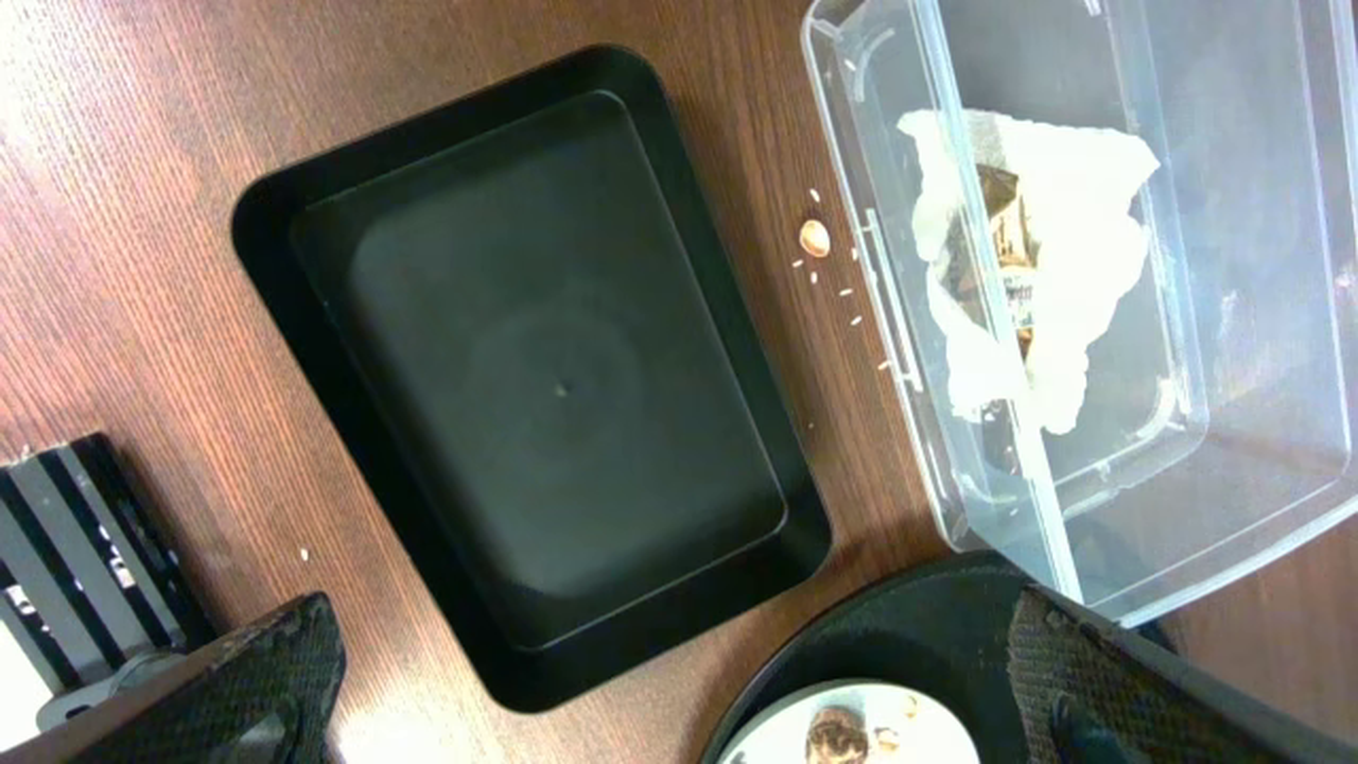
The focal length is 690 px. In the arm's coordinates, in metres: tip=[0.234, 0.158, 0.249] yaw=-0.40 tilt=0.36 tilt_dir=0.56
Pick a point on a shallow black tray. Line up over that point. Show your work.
Shallow black tray: pixel (482, 255)
Where the gripper would land: (569, 370)
Error right in the image ≈ -0.040 m
Error up in the image ≈ 0.056 m
Image right, in the arm's axes = (cos(yaw), sin(yaw)) = (cos(-0.40), sin(-0.40)) = (0.921, -0.389)
Image up, in the arm's axes = (-sin(yaw), cos(yaw)) = (0.389, 0.921)
Move = error right × image right + error up × image up = -0.040 × (0.921, -0.389) + 0.056 × (0.389, 0.921) = (-0.015, 0.067) m
Target = tip + move = (0.234, 0.158) + (-0.015, 0.067) = (0.219, 0.225) m
Distance to move = √((-0.015)² + 0.067²) = 0.069 m
Lined up before moving (within 0.02 m)? 0.069 ≥ 0.02, so no
